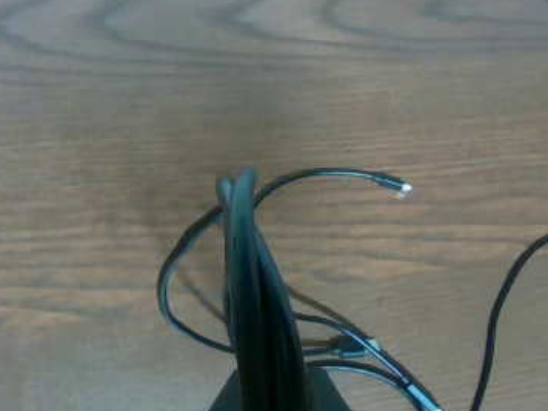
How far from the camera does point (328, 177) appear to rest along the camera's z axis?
1.335ft

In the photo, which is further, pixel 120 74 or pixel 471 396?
pixel 120 74

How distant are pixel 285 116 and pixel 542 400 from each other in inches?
11.75

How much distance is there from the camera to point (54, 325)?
1.136 ft

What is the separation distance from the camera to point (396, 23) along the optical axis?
0.466 metres

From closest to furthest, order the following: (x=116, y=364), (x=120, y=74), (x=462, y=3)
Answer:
(x=116, y=364) < (x=120, y=74) < (x=462, y=3)

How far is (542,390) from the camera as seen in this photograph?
1.211ft

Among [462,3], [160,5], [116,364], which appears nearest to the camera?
[116,364]

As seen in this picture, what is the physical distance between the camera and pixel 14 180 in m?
0.377

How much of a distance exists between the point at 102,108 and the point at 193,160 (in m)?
0.085

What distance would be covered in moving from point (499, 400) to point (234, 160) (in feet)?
0.891

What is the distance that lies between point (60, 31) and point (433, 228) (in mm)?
349

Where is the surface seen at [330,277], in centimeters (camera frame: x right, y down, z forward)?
(4.3, 5.5, 38.0)

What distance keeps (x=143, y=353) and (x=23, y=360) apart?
80 millimetres

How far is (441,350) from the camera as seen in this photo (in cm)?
37.1

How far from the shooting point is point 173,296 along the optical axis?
36.2 cm

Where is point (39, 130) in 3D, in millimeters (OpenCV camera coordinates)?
(-183, -59, 393)

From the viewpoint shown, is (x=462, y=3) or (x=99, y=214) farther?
(x=462, y=3)

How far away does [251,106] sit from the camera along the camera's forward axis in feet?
1.378

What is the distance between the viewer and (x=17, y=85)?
1.322 feet

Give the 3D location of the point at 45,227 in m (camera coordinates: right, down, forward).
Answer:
(-0.168, 0.016, 0.368)

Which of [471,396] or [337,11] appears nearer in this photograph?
[471,396]

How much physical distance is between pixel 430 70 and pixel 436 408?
0.944ft
